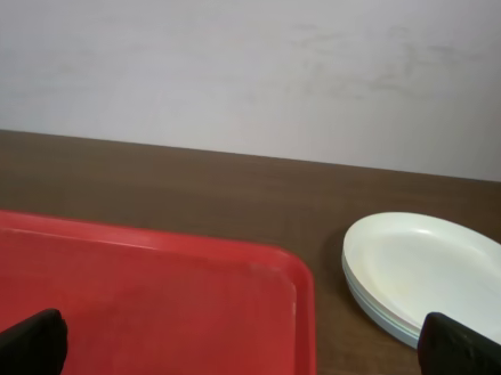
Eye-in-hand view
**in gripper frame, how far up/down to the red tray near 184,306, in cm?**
Move 15.3 centimeters down.

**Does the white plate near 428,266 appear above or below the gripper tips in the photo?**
The white plate near 428,266 appears above the gripper tips in the photo.

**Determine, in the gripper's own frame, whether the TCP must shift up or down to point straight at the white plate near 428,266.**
You'd move down.

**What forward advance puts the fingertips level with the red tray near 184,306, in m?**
That'd be 0.183 meters.

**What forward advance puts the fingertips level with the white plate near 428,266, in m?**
That'd be 0.248 meters.

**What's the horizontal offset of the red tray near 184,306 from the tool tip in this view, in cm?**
It comes to 5.1 centimeters to the left.

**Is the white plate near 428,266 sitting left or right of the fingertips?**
Easy: right.

